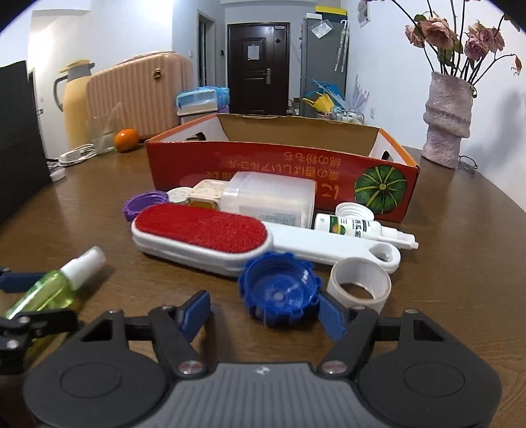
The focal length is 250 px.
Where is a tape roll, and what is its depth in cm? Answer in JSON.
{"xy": [357, 271], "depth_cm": 17.0}
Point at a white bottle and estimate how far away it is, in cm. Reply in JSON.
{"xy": [357, 227], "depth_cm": 19.8}
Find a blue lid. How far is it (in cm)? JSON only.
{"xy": [278, 285], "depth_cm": 16.2}
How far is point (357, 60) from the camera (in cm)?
186.5
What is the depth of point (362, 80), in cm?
177.0
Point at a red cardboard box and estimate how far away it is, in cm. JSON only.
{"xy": [346, 158], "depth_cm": 22.7}
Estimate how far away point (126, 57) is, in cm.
196.8
